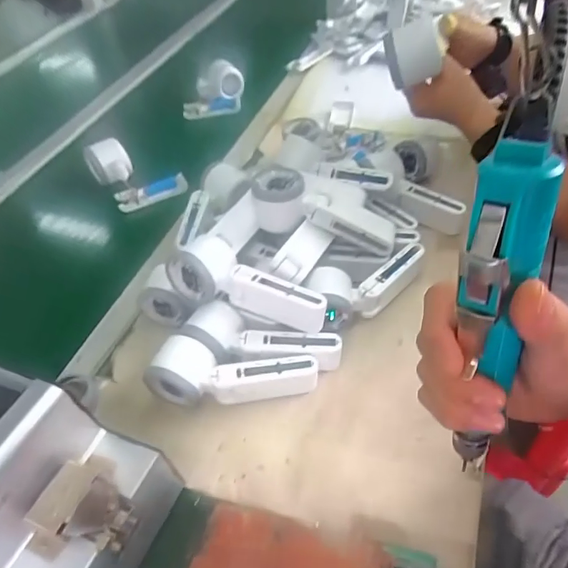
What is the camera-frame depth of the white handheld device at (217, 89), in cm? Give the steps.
Opposite edges: (183, 105), (240, 105)
Real size across the view ≈ 10.9 cm
Size in pixels = 240 - 183 = 57 px
Focal length ≈ 450 px
Depth = focal length * real size / size in pixels = 450 * 10.9 / 57 = 86.1 cm
